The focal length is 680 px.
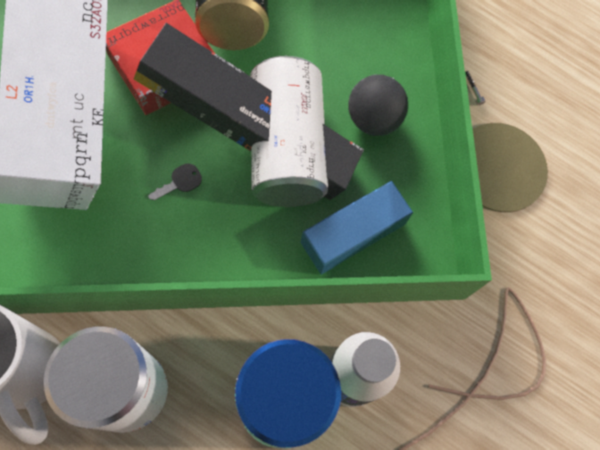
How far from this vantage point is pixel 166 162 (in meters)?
0.634

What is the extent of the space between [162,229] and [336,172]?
0.163 metres

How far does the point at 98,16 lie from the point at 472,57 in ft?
1.216

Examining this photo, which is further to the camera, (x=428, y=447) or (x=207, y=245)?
(x=207, y=245)

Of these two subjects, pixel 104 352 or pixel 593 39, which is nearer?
pixel 104 352

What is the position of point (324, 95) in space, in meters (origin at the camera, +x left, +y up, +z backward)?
(-0.024, 0.128, -0.666)

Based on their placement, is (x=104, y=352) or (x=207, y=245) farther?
(x=207, y=245)

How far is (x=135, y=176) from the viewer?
628 millimetres

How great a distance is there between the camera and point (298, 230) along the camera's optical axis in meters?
0.621

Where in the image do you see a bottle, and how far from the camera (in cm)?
[365,368], 47.1 cm

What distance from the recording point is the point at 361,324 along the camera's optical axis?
600mm

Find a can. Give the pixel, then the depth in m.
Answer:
(291, 135), 0.578 m

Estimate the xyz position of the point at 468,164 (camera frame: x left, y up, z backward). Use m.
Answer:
(-0.146, 0.052, -0.581)

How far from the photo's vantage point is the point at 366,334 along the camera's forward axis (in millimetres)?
511

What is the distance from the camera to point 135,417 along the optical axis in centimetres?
48.7

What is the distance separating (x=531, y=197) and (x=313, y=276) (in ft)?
0.742

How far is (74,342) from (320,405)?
6.74 inches

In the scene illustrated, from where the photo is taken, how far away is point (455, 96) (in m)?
0.613

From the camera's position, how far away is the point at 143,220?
615 millimetres

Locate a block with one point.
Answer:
[355,227]
